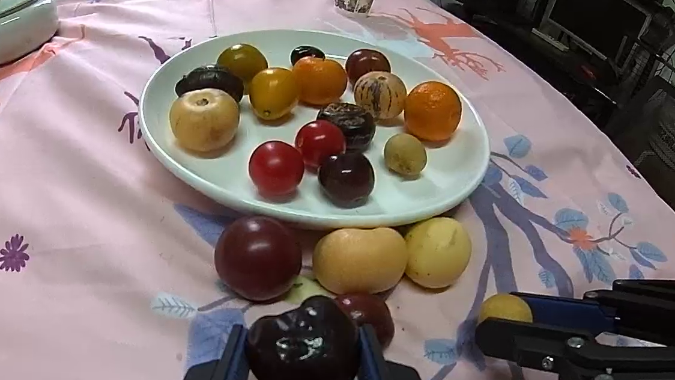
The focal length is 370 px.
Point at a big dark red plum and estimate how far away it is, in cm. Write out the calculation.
Position in the image: (258, 256)
Endpoints: (217, 243), (298, 274)
Size in the image = sqrt((298 - 217)^2 + (274 - 243)^2) = 87 px
Actual size ≈ 4.0 cm
Depth = focal length * actual size / size in the image = 370 * 4.0 / 87 = 17.0 cm
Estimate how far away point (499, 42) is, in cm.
97.9
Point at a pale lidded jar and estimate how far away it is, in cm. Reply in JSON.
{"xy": [16, 24], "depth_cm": 32.2}
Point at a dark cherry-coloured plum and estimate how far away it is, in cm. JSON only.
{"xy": [304, 355], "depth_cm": 10.5}
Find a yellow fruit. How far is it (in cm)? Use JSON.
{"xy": [437, 252], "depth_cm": 17.5}
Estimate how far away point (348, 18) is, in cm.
45.7
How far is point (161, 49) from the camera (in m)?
0.342
